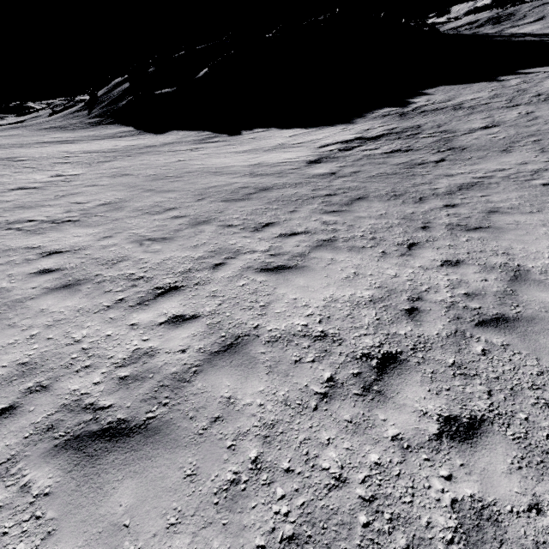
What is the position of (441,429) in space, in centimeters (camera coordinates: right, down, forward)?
(186, 173, 307)

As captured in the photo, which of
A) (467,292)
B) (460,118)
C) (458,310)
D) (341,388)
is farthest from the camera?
(460,118)

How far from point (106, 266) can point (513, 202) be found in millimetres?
12363

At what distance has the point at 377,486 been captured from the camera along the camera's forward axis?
8.58 ft

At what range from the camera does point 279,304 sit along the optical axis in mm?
4996

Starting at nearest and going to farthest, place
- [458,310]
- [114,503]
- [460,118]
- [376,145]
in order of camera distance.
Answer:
1. [114,503]
2. [458,310]
3. [376,145]
4. [460,118]

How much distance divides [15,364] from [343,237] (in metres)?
7.09

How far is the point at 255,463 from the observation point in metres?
2.79

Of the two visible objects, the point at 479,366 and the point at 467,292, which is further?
the point at 467,292

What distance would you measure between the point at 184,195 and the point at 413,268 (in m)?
9.71

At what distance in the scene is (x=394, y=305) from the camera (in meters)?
4.91

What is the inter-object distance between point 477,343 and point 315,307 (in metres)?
2.49

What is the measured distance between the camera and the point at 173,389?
3.51 metres

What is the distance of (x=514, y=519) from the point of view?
2.41 metres

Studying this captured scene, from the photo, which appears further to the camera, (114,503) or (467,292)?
(467,292)

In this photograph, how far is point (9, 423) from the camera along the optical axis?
315 centimetres

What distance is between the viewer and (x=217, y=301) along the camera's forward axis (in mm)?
5129

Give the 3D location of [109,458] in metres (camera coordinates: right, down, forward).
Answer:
(-1.70, 1.90, 2.83)

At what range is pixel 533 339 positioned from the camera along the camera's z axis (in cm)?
419

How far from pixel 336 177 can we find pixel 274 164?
506cm

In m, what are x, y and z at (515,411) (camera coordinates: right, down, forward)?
(2.85, 1.62, 3.24)

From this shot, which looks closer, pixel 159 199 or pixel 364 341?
pixel 364 341

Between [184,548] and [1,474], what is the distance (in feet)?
6.65
